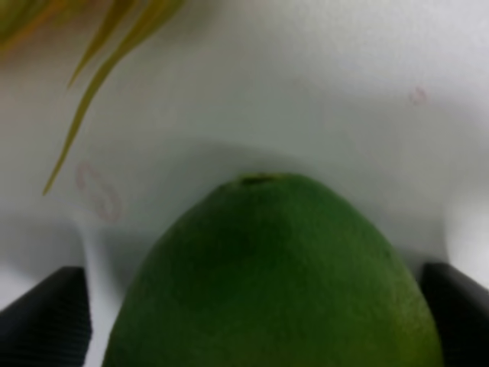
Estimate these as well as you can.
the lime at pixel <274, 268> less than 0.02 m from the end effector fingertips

No

